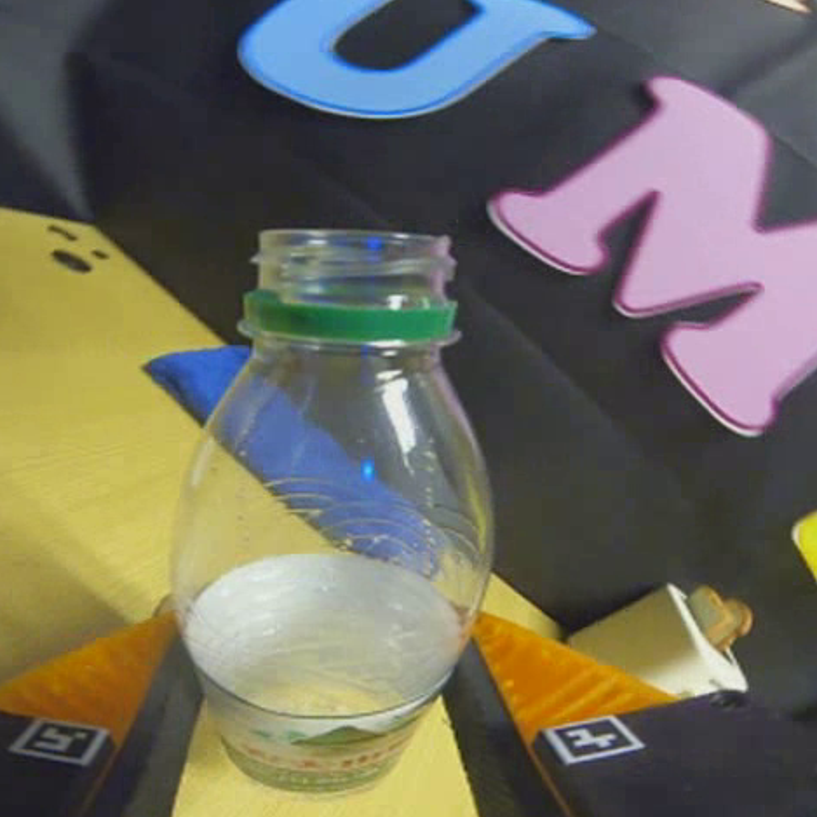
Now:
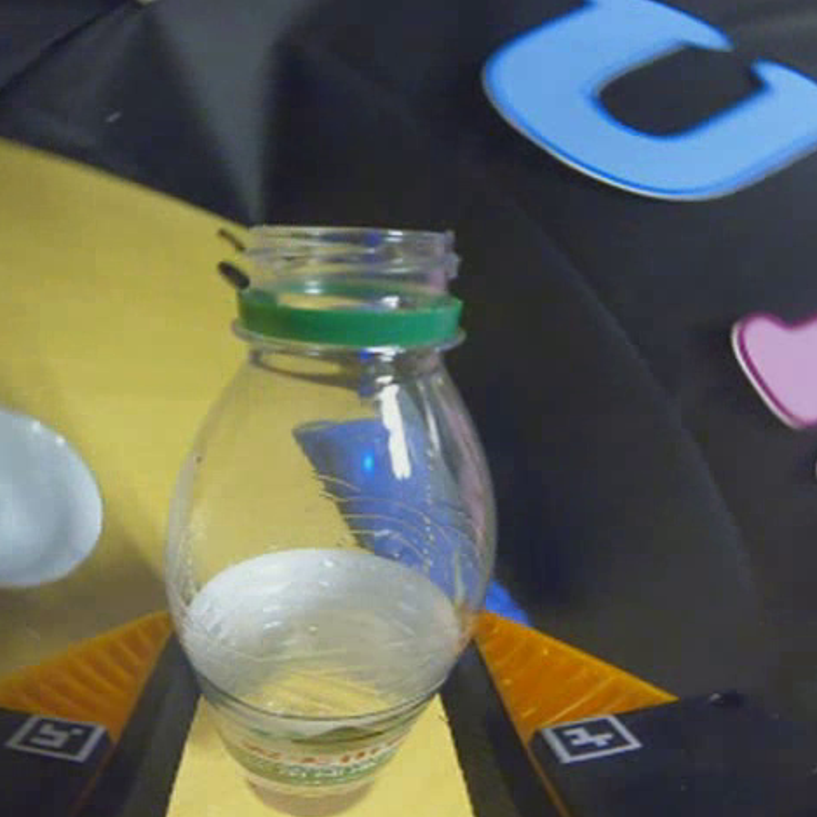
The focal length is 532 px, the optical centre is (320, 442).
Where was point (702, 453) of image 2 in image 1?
[504, 314]
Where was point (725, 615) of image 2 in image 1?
[591, 458]
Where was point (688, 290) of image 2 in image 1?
[443, 186]
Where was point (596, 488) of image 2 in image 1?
hidden
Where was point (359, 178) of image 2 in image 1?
[155, 160]
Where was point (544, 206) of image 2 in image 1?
[309, 145]
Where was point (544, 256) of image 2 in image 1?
[317, 186]
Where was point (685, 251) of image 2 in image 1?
[440, 150]
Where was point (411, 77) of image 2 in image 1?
[185, 66]
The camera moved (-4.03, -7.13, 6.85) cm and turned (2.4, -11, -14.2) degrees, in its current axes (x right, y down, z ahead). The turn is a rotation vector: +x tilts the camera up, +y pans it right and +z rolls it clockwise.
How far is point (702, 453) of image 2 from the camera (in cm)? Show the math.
Match in image 1: (504, 314)
Lens distortion: too large to triangulate
Depth ≈ 35.6 cm
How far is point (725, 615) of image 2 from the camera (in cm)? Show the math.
Match in image 1: (591, 458)
Lens distortion: too large to triangulate
Depth ≈ 35.0 cm
